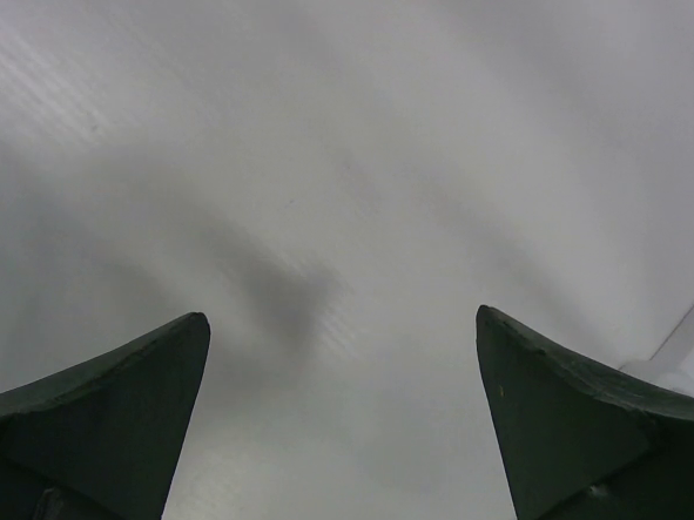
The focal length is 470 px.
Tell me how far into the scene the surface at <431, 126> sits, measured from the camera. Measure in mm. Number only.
249
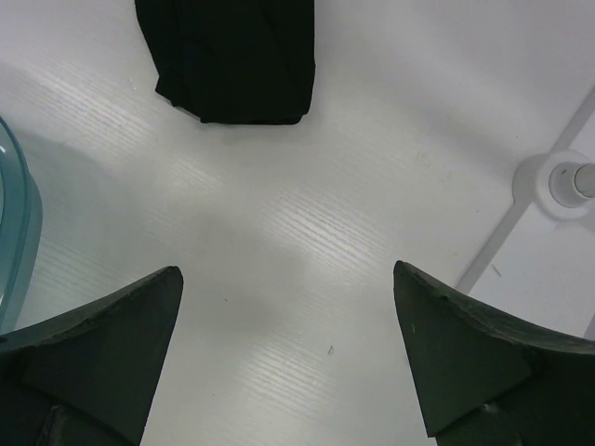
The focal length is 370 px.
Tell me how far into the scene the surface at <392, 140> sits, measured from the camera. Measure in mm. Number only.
297
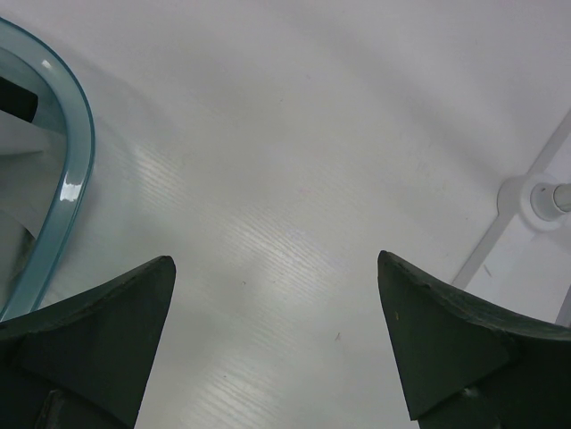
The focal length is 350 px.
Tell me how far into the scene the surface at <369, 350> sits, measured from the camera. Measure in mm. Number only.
296
